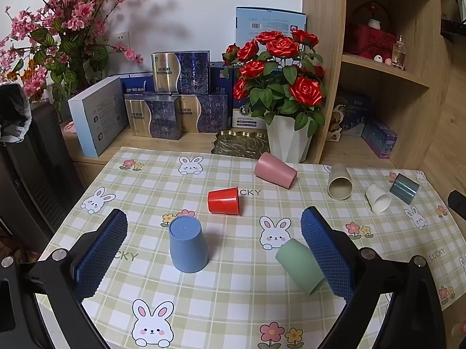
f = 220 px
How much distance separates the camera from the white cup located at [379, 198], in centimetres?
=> Estimated at 46.3 centimetres.
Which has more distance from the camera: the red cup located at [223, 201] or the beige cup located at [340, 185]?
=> My answer is the beige cup.
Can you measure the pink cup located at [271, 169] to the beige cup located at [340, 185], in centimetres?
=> 21.8 centimetres
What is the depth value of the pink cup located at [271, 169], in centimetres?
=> I'd say 55.1 centimetres.
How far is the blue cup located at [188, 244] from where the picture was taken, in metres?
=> The camera is 0.317 metres from the blue cup located at [188, 244].
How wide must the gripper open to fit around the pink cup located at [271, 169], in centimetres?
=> 6.5 centimetres wide.
